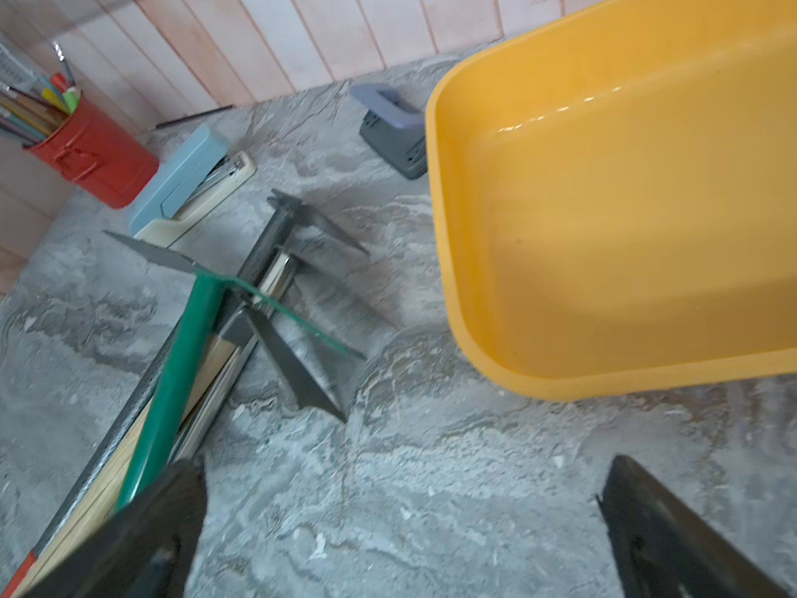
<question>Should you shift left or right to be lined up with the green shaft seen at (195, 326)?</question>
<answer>I'd say left.</answer>
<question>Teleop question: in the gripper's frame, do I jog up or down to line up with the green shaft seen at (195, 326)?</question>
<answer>Move the gripper down.</answer>
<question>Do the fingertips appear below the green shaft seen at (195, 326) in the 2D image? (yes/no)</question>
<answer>Yes.</answer>
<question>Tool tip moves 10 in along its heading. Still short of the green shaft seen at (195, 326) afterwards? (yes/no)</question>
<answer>no</answer>
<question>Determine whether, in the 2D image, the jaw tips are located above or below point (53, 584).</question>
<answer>In the 2D image, the jaw tips are above point (53, 584).</answer>
